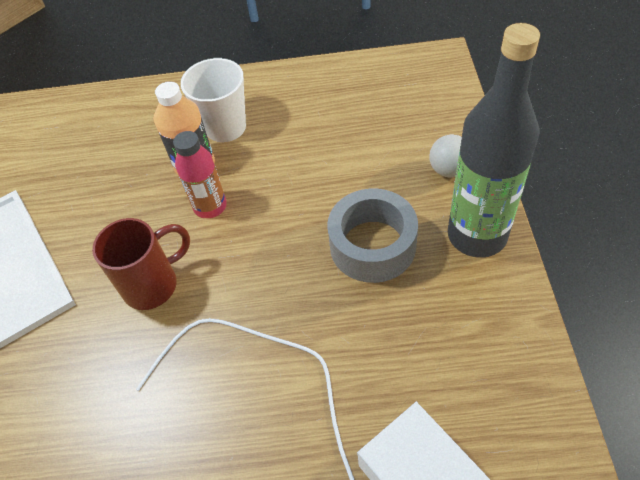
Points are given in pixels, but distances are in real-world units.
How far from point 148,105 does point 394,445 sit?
25.74 inches

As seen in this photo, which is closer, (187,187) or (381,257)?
(381,257)

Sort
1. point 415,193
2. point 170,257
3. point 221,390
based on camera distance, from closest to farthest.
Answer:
point 221,390, point 170,257, point 415,193

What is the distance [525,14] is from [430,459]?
178.3 cm

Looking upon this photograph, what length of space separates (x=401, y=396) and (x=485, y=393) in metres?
0.090

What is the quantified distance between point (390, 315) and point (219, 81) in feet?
1.415

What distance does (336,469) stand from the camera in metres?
0.635

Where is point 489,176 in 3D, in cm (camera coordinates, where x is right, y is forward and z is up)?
(17.6, 64.2, 6.6)

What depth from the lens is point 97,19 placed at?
2169 mm

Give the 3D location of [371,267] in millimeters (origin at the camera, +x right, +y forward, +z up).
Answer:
(61, 729, -32)

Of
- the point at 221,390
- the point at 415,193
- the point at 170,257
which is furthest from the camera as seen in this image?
the point at 415,193

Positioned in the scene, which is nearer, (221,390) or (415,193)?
(221,390)

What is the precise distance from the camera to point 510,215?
2.319ft

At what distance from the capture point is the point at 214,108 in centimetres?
84.4

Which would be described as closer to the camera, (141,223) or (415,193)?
(141,223)

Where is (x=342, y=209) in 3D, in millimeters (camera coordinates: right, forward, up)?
(28, 765, 38)

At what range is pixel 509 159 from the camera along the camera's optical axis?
61.7 centimetres

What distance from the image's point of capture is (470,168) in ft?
2.136

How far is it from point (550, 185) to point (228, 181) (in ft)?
3.370

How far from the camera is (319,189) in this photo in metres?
0.848

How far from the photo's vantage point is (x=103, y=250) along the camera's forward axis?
0.726 meters

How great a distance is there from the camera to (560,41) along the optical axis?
6.259ft

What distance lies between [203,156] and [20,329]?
30.4 centimetres
